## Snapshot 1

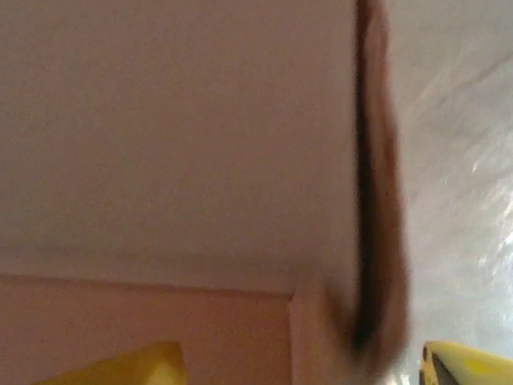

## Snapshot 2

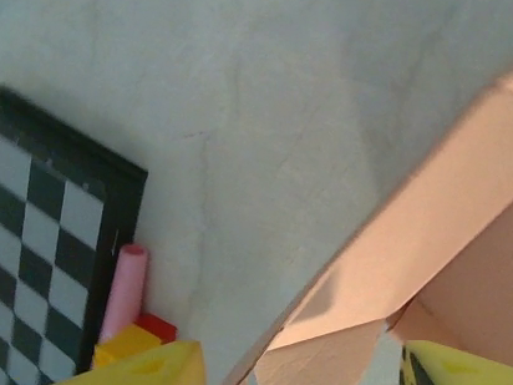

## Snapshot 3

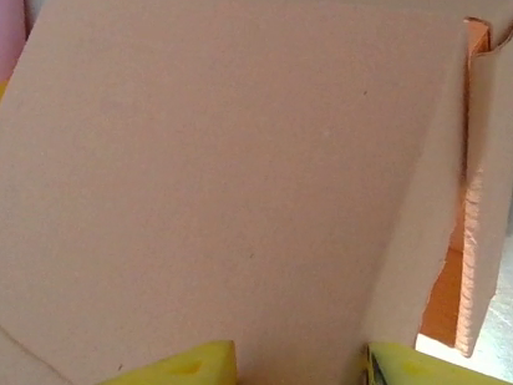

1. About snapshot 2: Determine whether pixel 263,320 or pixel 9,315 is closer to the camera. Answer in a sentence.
Weighing pixel 263,320 against pixel 9,315 for camera distance, the nearer is pixel 263,320.
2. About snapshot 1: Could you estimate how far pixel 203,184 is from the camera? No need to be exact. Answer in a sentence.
The estimated depth of pixel 203,184 from the camera is 0.09 metres.
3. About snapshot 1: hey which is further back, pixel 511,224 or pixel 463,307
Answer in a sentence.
Between pixel 463,307 and pixel 511,224, the one that lies farther from the camera is pixel 463,307.
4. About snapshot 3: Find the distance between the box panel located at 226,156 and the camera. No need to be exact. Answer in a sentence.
The z-distance from the camera to the box panel located at 226,156 is 0.11 metres.
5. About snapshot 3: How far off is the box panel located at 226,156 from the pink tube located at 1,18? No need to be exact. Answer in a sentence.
The distance of the pink tube located at 1,18 from the box panel located at 226,156 is about 0.23 metres.
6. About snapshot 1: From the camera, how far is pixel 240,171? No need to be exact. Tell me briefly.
From the lens, pixel 240,171 is about 0.09 metres away.
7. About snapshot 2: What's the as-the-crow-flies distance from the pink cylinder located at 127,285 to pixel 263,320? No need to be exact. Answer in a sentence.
The pink cylinder located at 127,285 and pixel 263,320 sit about 0.12 metres from each other.
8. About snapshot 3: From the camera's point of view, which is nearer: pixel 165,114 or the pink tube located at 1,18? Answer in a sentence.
Between pixel 165,114 and the pink tube located at 1,18, the one closer to the camera is pixel 165,114.
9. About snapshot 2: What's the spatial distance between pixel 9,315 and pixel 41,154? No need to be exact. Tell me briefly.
Going straight from pixel 9,315 to pixel 41,154 covers 0.18 metres.
